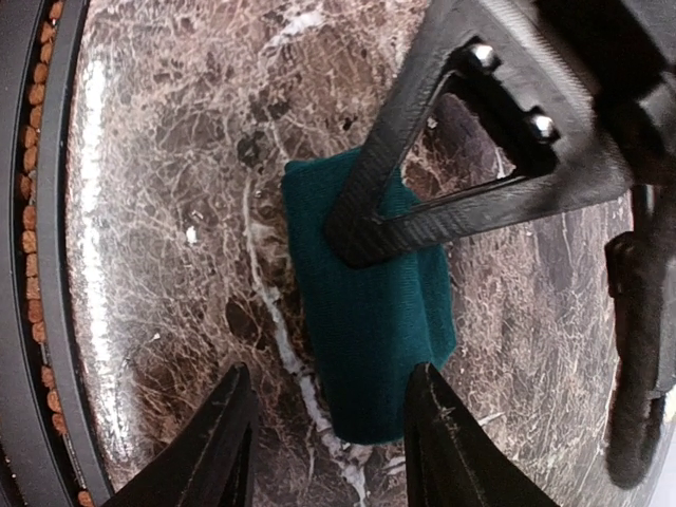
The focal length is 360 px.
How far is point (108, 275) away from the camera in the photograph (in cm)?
9.8

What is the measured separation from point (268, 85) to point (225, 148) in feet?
0.09

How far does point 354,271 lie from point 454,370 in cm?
8.1

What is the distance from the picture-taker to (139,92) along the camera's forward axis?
10.0cm

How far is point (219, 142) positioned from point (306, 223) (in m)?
0.04

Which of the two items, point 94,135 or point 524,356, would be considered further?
point 524,356

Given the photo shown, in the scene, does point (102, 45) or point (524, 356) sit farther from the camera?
point (524, 356)

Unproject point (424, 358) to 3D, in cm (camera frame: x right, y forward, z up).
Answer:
(3.0, 10.7, -3.3)

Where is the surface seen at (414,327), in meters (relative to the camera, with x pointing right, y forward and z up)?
(0.026, 0.104, -0.022)

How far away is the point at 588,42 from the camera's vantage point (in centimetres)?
5.5

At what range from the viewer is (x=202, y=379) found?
0.358 ft

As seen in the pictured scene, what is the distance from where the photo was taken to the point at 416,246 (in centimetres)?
9.4

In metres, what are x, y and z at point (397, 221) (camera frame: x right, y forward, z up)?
(0.018, 0.093, 0.009)

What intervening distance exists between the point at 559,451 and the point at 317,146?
0.25 m

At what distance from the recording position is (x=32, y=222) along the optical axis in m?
0.09

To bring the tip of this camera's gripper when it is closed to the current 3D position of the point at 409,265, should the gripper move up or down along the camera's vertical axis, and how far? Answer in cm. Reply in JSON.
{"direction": "up", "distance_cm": 2.7}

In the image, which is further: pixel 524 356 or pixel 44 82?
pixel 524 356

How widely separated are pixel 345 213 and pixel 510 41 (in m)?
0.06

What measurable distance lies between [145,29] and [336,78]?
0.07 m

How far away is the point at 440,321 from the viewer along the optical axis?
0.13m

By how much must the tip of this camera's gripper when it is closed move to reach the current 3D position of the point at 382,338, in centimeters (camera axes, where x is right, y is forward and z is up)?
(1.5, 2.1, 0.6)

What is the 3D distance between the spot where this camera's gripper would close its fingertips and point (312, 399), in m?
0.05

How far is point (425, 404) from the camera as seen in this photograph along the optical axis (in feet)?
0.21

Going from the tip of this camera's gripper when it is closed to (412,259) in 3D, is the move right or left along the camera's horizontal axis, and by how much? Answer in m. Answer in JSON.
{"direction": "right", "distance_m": 0.024}

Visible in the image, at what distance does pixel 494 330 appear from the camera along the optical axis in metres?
0.16
